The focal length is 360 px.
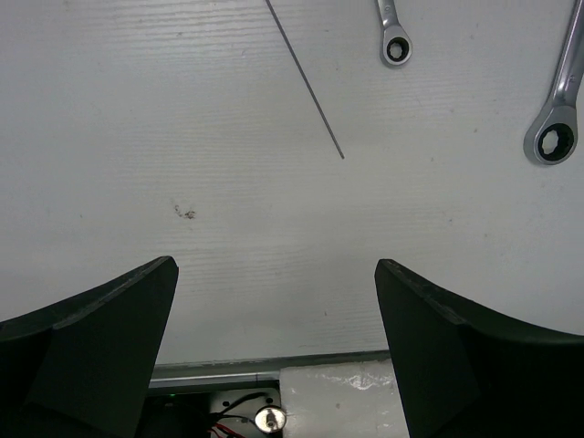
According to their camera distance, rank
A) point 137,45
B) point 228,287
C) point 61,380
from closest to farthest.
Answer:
point 61,380
point 137,45
point 228,287

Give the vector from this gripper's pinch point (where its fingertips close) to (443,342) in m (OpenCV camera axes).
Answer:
(0.044, 0.012, -0.062)

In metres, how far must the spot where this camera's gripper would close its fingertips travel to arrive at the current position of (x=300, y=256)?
0.147

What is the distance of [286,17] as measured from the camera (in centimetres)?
24.6

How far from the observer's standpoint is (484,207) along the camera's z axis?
0.292 m

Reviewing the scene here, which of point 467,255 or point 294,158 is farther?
point 467,255

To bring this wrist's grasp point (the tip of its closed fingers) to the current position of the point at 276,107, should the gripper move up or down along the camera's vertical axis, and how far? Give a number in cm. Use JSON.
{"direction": "up", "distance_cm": 10.3}

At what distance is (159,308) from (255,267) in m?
0.166

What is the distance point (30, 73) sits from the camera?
0.247 m

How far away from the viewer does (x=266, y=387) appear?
0.334m

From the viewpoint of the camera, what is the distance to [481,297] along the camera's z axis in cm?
31.5

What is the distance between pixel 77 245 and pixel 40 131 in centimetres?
8.9

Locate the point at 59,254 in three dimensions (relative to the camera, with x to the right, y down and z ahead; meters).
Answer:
(-0.184, 0.024, 0.284)

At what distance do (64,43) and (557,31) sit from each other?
0.352m

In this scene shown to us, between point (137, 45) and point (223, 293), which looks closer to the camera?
point (137, 45)

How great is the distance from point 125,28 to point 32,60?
6.9 cm

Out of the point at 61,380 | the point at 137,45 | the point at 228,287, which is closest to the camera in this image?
the point at 61,380

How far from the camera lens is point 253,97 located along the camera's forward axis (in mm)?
259

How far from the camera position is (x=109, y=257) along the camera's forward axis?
0.287 meters

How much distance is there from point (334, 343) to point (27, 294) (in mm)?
263

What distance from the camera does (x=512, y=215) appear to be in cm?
29.5

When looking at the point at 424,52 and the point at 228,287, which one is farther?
the point at 228,287

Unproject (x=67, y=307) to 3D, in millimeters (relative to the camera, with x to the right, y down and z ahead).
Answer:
(-56, 21, 89)

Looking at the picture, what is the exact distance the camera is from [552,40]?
25.9 cm

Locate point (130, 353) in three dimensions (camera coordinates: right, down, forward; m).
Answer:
(-0.048, 0.039, 0.107)

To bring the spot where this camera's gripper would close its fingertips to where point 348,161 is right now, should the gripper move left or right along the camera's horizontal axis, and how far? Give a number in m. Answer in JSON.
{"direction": "right", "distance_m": 0.052}

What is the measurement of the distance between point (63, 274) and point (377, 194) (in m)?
0.263
